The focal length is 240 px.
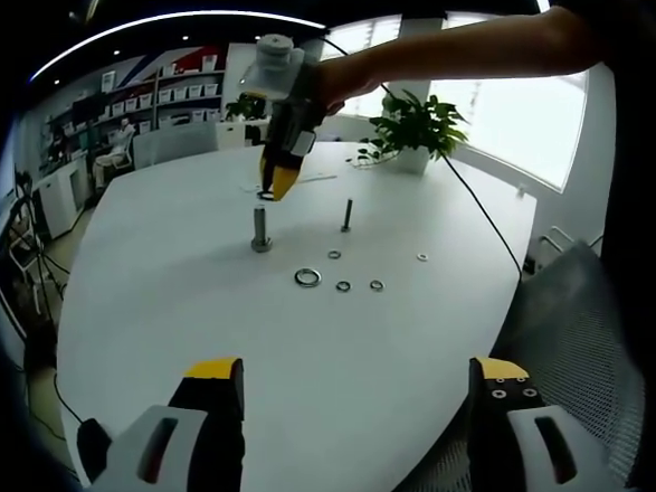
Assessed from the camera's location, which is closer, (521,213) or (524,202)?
(521,213)

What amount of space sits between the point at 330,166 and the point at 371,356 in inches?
29.02

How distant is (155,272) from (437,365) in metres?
0.38

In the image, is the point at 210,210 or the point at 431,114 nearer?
the point at 210,210

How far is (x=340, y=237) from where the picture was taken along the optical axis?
0.40 metres

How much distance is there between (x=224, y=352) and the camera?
0.644 ft

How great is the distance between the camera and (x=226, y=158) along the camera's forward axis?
2.743ft

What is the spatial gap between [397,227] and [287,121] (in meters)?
0.30

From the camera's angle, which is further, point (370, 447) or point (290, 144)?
point (290, 144)

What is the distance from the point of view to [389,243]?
40.6 centimetres

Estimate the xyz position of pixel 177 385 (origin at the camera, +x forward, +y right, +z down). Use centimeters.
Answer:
(15.5, -14.2, 12.2)

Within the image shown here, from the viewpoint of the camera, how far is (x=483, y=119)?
191.0 centimetres

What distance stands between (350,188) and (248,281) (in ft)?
1.42

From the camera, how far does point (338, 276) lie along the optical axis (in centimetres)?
31.3

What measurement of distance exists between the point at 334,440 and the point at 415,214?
1.658 feet

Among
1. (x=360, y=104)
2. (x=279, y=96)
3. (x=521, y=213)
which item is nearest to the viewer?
(x=279, y=96)

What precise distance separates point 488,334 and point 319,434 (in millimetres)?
242

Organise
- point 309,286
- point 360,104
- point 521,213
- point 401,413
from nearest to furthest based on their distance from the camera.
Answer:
point 401,413
point 309,286
point 521,213
point 360,104

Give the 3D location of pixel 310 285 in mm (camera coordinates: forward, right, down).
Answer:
(293, -23, 49)

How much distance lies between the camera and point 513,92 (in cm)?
152.0

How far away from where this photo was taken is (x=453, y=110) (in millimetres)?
771

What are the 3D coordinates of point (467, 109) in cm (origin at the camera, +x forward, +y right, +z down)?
(200.8, 153.1, -159.7)

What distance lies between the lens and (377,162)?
1.00 metres
